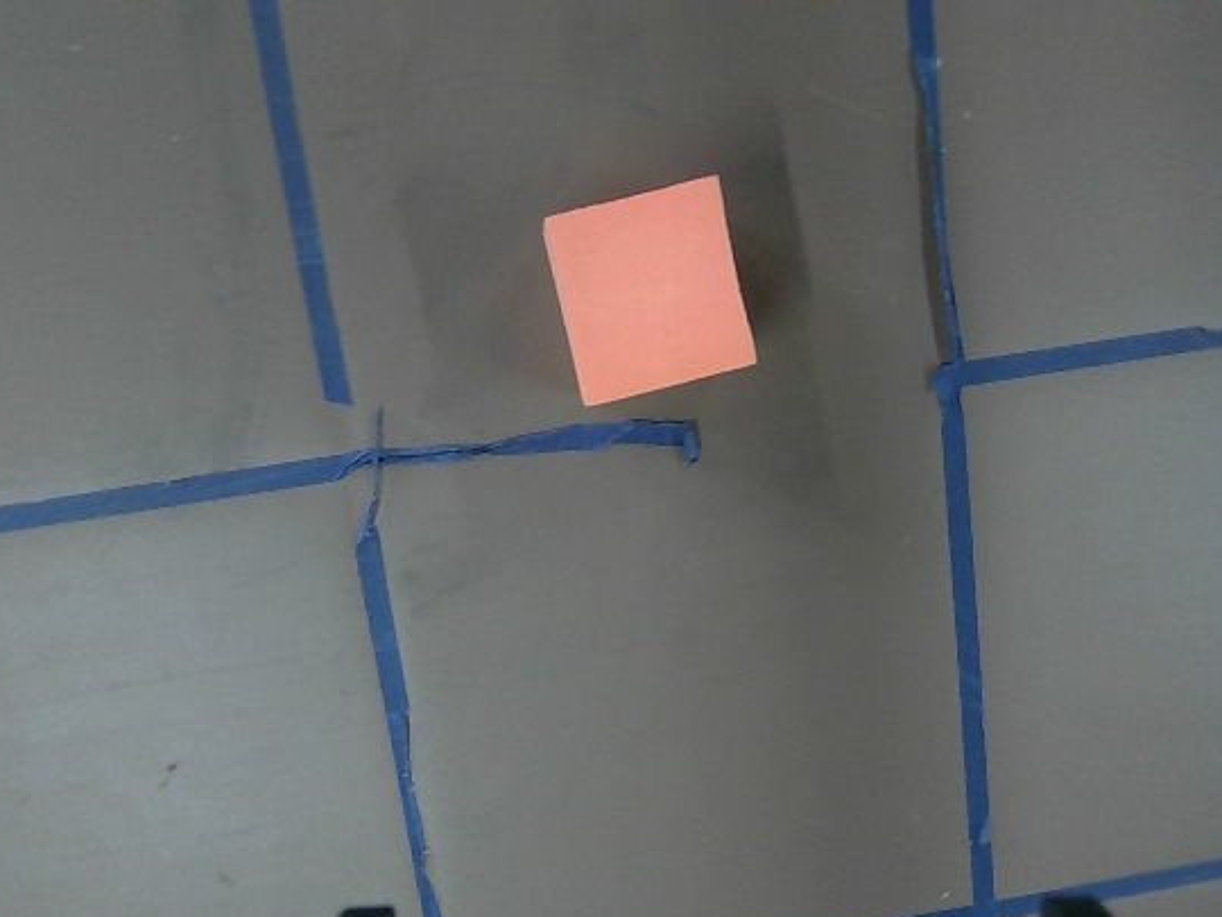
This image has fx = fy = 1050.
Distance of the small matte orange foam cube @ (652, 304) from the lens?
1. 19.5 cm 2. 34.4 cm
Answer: 2
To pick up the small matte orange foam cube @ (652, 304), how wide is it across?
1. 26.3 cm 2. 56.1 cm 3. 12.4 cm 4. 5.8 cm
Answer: 4
